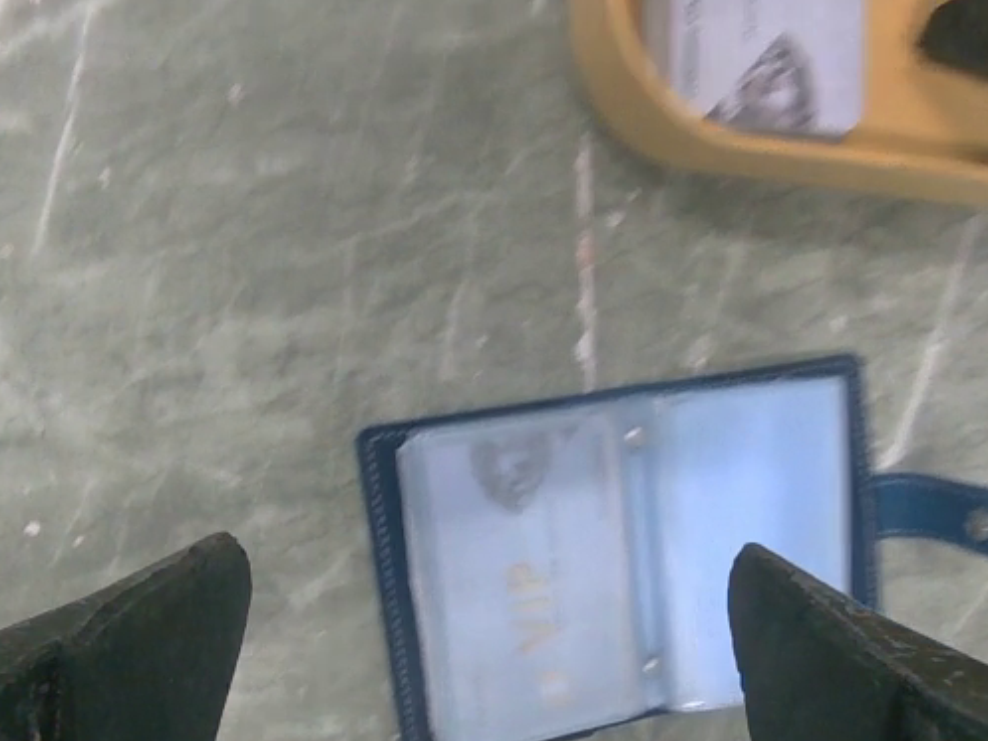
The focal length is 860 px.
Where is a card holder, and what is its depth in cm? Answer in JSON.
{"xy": [567, 513], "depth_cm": 24.2}
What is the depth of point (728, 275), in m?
0.26
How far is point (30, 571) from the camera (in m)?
0.22
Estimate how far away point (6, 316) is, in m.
0.21
